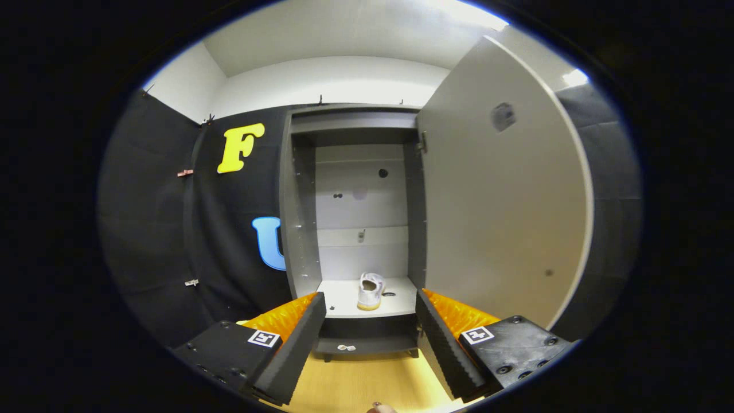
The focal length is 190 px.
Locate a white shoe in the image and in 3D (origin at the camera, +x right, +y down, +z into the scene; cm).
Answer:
(369, 291), at (-0.6, 24.4, 47.6)

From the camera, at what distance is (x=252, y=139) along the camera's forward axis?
71.0cm

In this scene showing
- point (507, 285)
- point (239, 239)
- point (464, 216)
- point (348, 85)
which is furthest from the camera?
point (348, 85)

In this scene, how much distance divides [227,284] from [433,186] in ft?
3.254

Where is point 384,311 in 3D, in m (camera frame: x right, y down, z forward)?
(0.034, 0.295, 0.433)

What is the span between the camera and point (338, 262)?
0.686m

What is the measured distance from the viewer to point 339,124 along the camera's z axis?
0.403 m

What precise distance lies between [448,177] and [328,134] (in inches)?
13.33

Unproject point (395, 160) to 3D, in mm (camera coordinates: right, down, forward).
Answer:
(93, -235, 693)

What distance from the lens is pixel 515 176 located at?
15.9 cm

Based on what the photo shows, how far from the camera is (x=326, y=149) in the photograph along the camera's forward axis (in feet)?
2.199

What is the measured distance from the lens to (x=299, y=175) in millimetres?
479

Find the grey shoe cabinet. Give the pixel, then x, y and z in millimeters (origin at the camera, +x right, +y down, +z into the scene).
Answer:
(299, 229), at (-190, 47, 465)

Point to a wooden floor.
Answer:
(367, 378)

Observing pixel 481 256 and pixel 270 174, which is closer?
pixel 481 256

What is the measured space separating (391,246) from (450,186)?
1.414 ft

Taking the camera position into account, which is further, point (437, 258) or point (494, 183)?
point (437, 258)

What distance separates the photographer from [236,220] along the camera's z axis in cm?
69.9

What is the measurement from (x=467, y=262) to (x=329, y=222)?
0.521 m

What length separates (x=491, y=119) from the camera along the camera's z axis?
17.4cm
